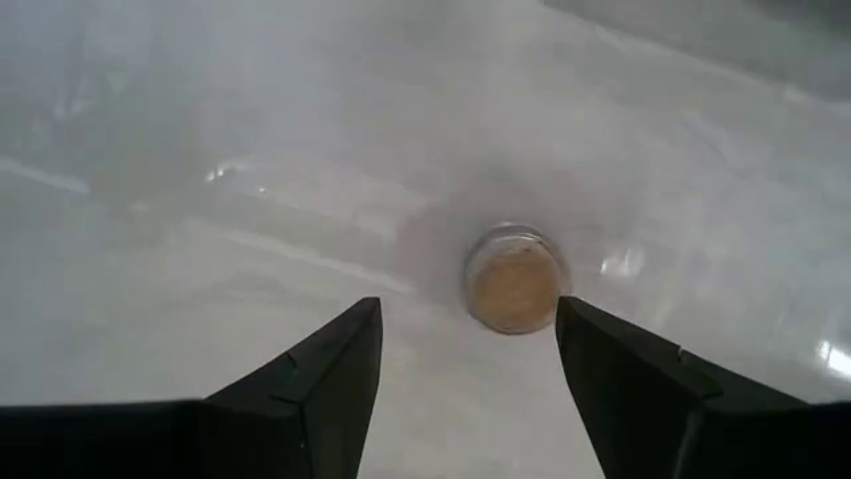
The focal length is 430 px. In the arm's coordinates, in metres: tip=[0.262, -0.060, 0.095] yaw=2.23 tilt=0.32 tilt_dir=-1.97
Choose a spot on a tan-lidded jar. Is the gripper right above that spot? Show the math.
Tan-lidded jar: pixel (515, 285)
Going straight down, the gripper lands at: (484, 279)
Error right in the picture ≈ 0.011 m
Error up in the picture ≈ -0.001 m
Picture right, in the arm's axes = (cos(yaw), sin(yaw)) = (cos(2.23), sin(2.23)) = (-0.612, 0.790)
Picture up, in the arm's axes = (-sin(yaw), cos(yaw)) = (-0.790, -0.612)
Move = error right × picture right + error up × picture up = 0.011 × (-0.612, 0.790) + (-0.001) × (-0.790, -0.612) = (-0.006, 0.009) m
Target = tip + move = (0.262, -0.060) + (-0.006, 0.009) = (0.256, -0.051) m
Length of the move = √((-0.006)² + 0.009²) = 0.011 m
Lined up (within 0.02 m)? 0.011 < 0.02, so yes
